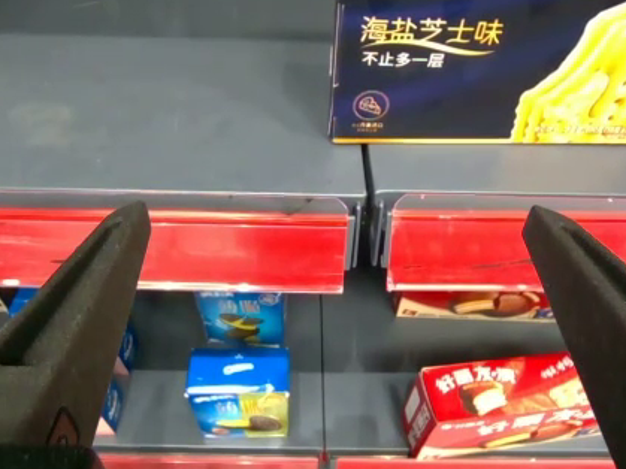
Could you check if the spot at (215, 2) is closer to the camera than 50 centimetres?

Yes.

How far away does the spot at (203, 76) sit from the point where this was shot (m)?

0.281

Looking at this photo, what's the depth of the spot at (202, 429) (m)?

0.490

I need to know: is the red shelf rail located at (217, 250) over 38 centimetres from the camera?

No.

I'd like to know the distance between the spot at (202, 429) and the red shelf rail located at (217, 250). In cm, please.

33.3

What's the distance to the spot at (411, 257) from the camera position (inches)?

9.0

